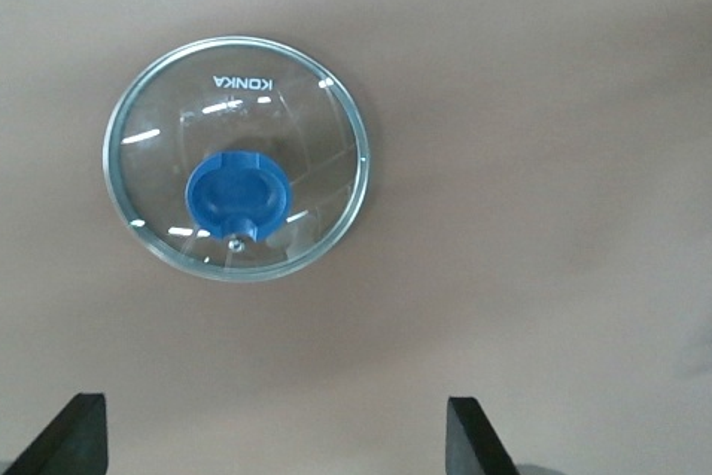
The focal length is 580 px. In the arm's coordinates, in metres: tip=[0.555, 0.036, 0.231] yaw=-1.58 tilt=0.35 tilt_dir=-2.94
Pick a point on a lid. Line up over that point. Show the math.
Lid: pixel (237, 160)
Where the gripper would land: (272, 161)
Gap right in the picture ≈ -0.020 m
Gap up in the picture ≈ 0.003 m
Picture right, in the arm's axes = (cos(yaw), sin(yaw)) = (cos(-1.58), sin(-1.58)) = (-0.009, -1.000)
Picture up, in the arm's axes = (-sin(yaw), cos(yaw)) = (1.000, -0.009)
Move = gap right × picture right + gap up × picture up = -0.020 × (-0.009, -1.000) + 0.003 × (1.000, -0.009) = (0.003, 0.020) m
Target = tip + move = (0.555, 0.036) + (0.003, 0.020) = (0.558, 0.056) m
Distance to move = √(0.003² + 0.020²) = 0.02022 m
Lined up before moving (within 0.02 m)? 0.02022 ≥ 0.02, so no
